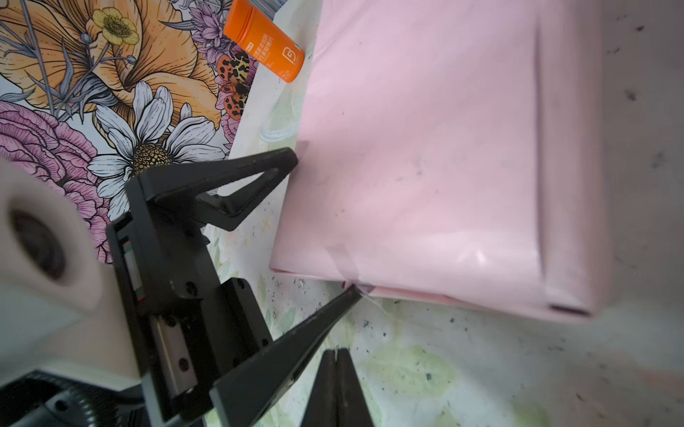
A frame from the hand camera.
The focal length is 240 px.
From the look of it, point (572, 370) is 0.098 metres from the camera.
The extra depth of point (73, 141) over point (342, 330) is 0.275 metres.
The vector from point (576, 411) to point (342, 330) has a length of 0.133 metres.
